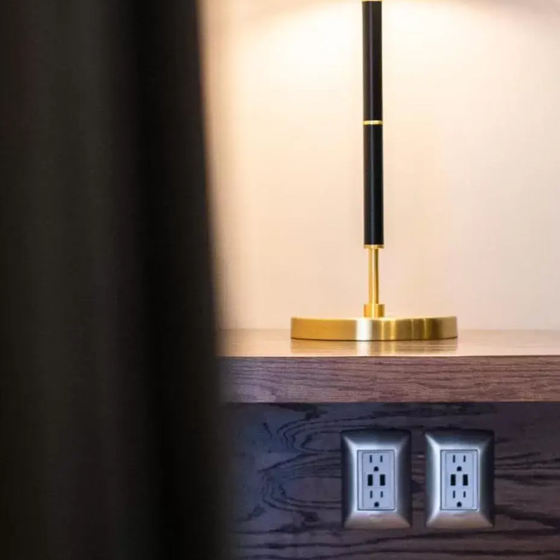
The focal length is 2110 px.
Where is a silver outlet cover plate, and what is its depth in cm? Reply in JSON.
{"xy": [479, 483], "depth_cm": 255.6}
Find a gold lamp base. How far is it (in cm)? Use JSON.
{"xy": [375, 328], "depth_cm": 248.7}
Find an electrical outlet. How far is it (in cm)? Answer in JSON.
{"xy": [376, 479], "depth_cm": 254.7}
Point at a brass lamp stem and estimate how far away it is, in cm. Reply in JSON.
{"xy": [373, 135], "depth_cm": 256.2}
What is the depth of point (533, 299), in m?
2.73
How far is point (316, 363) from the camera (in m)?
2.34
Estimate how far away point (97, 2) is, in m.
1.19
